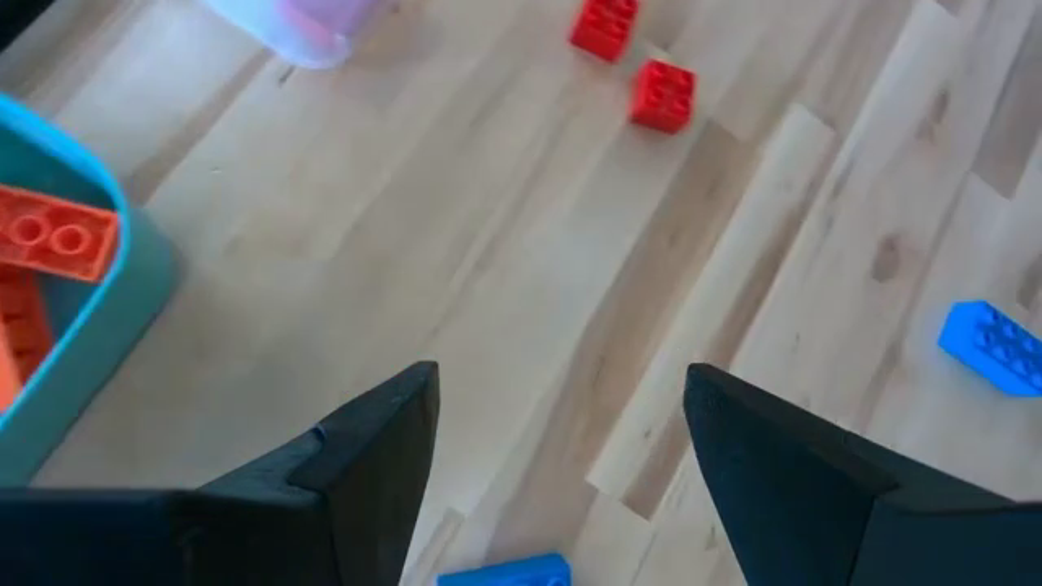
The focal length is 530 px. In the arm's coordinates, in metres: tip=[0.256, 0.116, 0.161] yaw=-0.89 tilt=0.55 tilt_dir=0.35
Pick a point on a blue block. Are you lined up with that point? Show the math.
Blue block: pixel (985, 341)
Where the gripper would land: (479, 388)
Offset right in the picture: about 0.322 m
Offset up in the picture: about 0.029 m
Picture right, in the arm's axes = (cos(yaw), sin(yaw)) = (cos(-0.89), sin(-0.89)) = (0.629, -0.777)
Picture up, in the arm's axes = (-sin(yaw), cos(yaw)) = (0.777, 0.629)
Move = offset right * picture right + offset up * picture up = 0.322 * (0.629, -0.777) + 0.029 * (0.777, 0.629) = (0.225, -0.232) m
Target = tip + move = (0.256, 0.116) + (0.225, -0.232) = (0.481, -0.116) m
Length of the move = sqrt(0.225^2 + (-0.232)^2) = 0.323 m
Lined up (within 0.02 m)? 0.323 >= 0.02, so no
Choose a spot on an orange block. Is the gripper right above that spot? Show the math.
Orange block: pixel (59, 233)
Where the gripper would land: (479, 388)
Offset right in the picture: about -0.192 m
Offset up in the picture: about 0.068 m
Picture right, in the arm's axes = (cos(yaw), sin(yaw)) = (cos(-0.89), sin(-0.89)) = (0.629, -0.777)
Picture up, in the arm's axes = (-sin(yaw), cos(yaw)) = (0.777, 0.629)
Move = offset right * picture right + offset up * picture up = -0.192 * (0.629, -0.777) + 0.068 * (0.777, 0.629) = (-0.068, 0.192) m
Target = tip + move = (0.256, 0.116) + (-0.068, 0.192) = (0.188, 0.308) m
Length of the move = sqrt((-0.068)^2 + 0.192^2) = 0.204 m
Lined up (within 0.02 m)? 0.204 >= 0.02, so no
